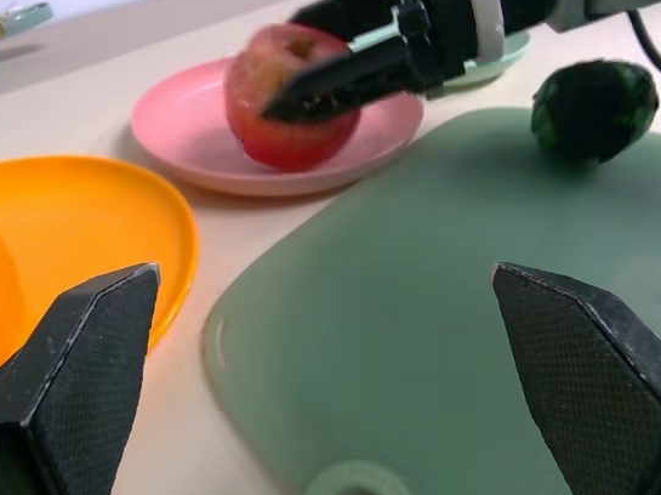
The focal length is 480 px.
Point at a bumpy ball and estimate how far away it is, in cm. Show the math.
Pixel: (586, 108)
Opposite edges: (595, 60), (595, 159)
Span in pixels = 159 - 60 = 99 px
True span ~ 5.5 cm
Depth = focal length * true span / span in pixels = 480 * 5.5 / 99 = 26.7 cm
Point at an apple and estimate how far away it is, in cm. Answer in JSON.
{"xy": [297, 144], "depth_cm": 25.8}
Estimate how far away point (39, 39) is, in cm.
55.4
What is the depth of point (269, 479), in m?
0.155
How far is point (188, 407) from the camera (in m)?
0.180
